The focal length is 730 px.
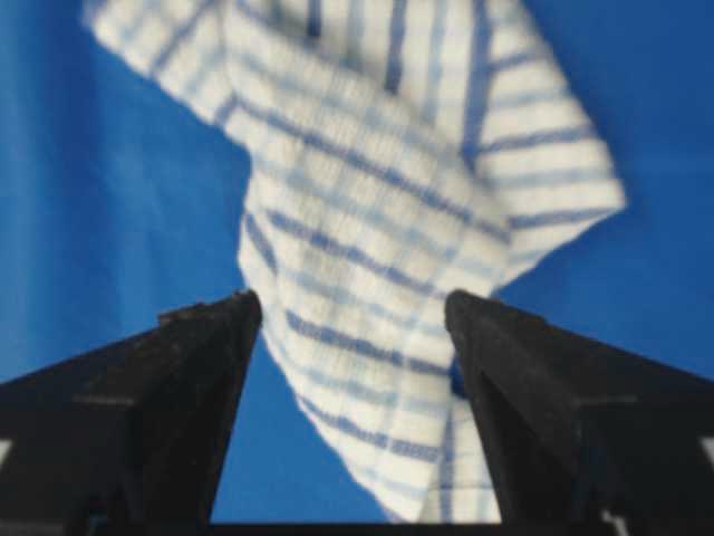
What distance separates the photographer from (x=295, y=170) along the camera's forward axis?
230mm

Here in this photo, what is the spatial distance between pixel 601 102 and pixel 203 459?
0.19m

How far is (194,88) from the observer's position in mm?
238

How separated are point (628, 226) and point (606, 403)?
0.592 ft

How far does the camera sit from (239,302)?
0.15m

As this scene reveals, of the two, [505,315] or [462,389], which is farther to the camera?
[462,389]

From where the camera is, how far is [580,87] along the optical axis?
25.2 cm

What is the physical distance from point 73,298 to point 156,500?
5.97 inches

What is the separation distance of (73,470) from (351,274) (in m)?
0.16

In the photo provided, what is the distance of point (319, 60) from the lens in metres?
0.23

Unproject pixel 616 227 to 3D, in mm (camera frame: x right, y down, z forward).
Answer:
(92, -18, 253)

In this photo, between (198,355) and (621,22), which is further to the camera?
(621,22)

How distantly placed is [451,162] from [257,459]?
0.12 metres

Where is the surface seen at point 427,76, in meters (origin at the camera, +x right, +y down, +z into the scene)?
(0.024, -0.065, 0.232)

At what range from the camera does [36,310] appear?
251mm

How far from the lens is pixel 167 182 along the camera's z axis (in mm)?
252

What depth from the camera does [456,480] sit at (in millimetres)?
246

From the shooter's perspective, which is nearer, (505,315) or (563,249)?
(505,315)

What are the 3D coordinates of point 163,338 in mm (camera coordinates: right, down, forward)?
(-30, 10, 117)

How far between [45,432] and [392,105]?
6.79 inches

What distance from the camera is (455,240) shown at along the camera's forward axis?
23.1 cm
